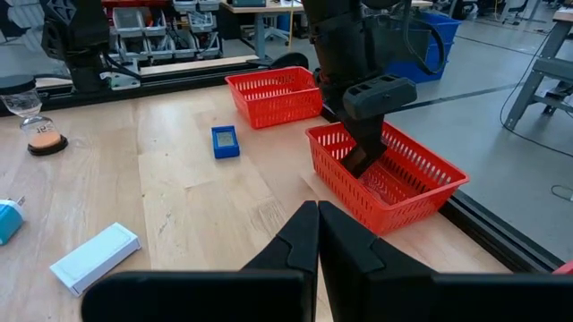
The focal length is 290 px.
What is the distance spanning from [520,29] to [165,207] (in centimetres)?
597.0

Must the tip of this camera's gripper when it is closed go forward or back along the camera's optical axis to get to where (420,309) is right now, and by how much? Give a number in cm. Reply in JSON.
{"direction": "back", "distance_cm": 7.1}

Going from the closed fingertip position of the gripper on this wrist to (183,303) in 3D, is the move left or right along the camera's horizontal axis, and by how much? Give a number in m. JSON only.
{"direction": "left", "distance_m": 0.024}

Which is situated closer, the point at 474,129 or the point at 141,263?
the point at 141,263

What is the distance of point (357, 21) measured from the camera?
27.3 cm

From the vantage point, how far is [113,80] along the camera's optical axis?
1.847ft

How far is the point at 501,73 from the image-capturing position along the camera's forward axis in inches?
121.87

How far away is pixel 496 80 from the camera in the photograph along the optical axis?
291.4cm

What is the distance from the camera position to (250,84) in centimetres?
52.5

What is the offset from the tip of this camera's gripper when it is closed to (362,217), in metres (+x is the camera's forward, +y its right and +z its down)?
(0.185, 0.064, 0.038)

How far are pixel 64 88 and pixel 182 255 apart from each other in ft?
1.539

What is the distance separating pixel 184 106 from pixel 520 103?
2.338 m

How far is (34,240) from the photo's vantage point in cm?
28.3

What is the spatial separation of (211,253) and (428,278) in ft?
0.880

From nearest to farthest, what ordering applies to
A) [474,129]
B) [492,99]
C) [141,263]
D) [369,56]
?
[141,263]
[369,56]
[474,129]
[492,99]

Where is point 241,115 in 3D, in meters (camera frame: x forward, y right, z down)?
(0.507, -0.082, -0.080)

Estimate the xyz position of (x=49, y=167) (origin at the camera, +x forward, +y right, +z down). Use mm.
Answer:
(377, -313, 8)

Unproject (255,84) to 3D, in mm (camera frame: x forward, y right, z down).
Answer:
(530, -60, -141)

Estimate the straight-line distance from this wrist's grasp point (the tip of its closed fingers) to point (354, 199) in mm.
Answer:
194

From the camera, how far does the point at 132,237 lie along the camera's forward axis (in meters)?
0.270

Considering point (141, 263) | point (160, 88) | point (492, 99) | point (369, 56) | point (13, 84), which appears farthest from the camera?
point (492, 99)

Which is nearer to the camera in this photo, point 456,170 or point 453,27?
point 456,170

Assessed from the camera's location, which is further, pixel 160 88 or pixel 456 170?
pixel 160 88

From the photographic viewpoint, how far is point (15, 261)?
26.4 cm

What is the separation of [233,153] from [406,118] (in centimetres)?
207.2

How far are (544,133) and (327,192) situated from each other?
2455mm

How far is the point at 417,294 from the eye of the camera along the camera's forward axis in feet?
0.126
